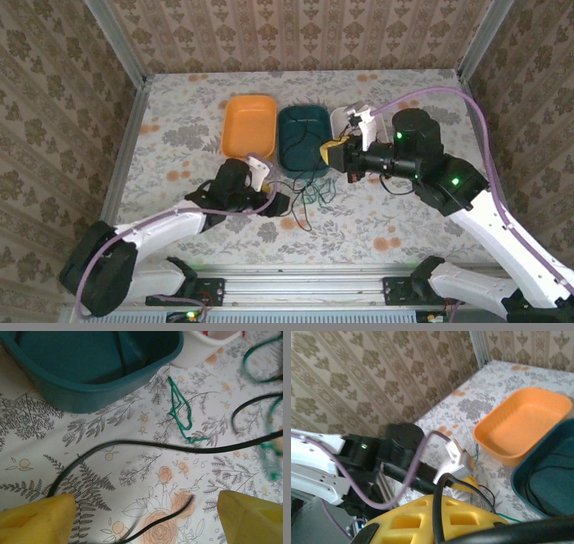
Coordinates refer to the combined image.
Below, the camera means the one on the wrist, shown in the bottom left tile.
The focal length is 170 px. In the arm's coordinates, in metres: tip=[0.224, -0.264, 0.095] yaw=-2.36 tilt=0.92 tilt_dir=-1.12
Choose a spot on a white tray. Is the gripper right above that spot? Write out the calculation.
White tray: pixel (201, 350)
Spot straight below the gripper: (113, 505)
Error right in the image ≈ 0.091 m
Error up in the image ≈ 0.181 m
Image right, in the arm's axes = (cos(yaw), sin(yaw)) = (cos(-2.36), sin(-2.36)) = (-0.710, -0.704)
Image up, in the arm's axes = (-sin(yaw), cos(yaw)) = (0.704, -0.710)
Move = error right × image right + error up × image up = 0.091 × (-0.710, -0.704) + 0.181 × (0.704, -0.710) = (0.063, -0.193) m
Goal = tip + move = (0.224, -0.264) + (0.063, -0.193) = (0.287, -0.457) m
Distance to move = √(0.063² + (-0.193)²) = 0.203 m
Lined up (within 0.02 m)? 0.203 ≥ 0.02, so no
